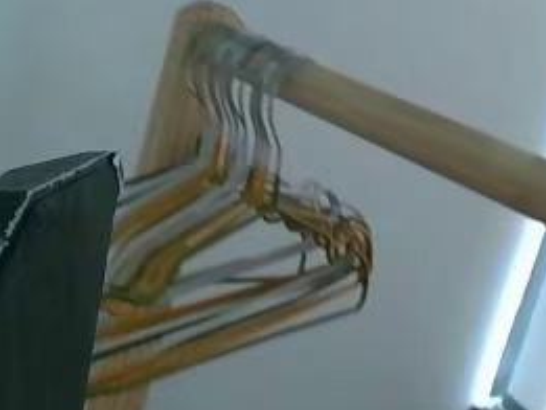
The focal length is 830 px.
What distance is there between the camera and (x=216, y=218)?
0.57 meters

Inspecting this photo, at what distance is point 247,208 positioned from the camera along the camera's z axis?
0.58 m

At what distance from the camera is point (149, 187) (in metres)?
0.60

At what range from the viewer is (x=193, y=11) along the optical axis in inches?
24.10

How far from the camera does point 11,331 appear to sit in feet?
0.23

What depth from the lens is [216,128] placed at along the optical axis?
61.0 cm
